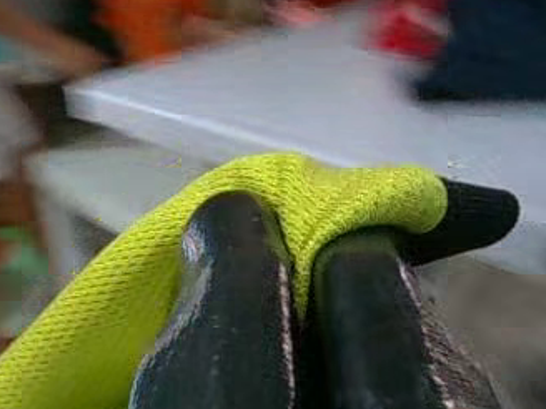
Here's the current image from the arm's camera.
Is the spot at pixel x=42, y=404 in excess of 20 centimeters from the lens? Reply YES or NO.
NO
